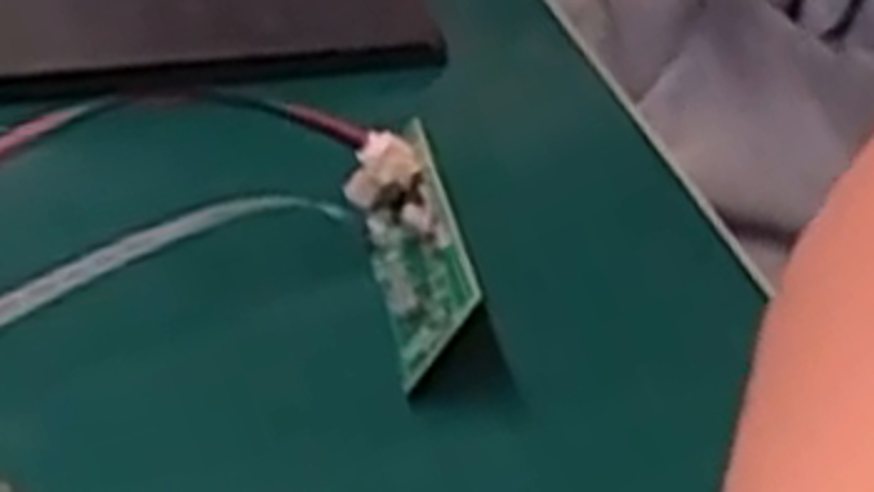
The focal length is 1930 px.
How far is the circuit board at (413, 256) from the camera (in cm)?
36.5
